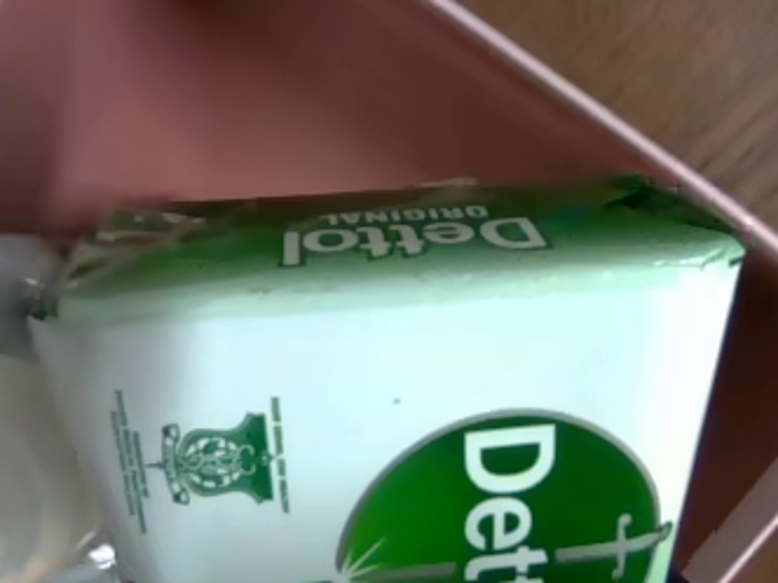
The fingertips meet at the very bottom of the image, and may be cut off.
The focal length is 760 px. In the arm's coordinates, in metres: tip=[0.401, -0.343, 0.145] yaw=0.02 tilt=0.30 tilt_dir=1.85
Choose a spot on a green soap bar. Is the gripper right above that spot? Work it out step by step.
Green soap bar: at (418, 471)
Going straight down, the gripper lands at: (411, 579)
Error right in the picture ≈ 0.003 m
Error up in the picture ≈ 0.026 m
Picture right, in the arm's axes = (cos(yaw), sin(yaw)) = (cos(0.02), sin(0.02)) = (1.000, 0.020)
Picture up, in the arm's axes = (-sin(yaw), cos(yaw)) = (-0.020, 1.000)
Move = error right × picture right + error up × picture up = 0.003 × (1.000, 0.020) + 0.026 × (-0.020, 1.000) = (0.002, 0.026) m
Target = tip + move = (0.401, -0.343) + (0.002, 0.026) = (0.403, -0.317) m
Distance to move = √(0.002² + 0.026²) = 0.026 m
Lined up (within 0.02 m)? 0.026 ≥ 0.02, so no
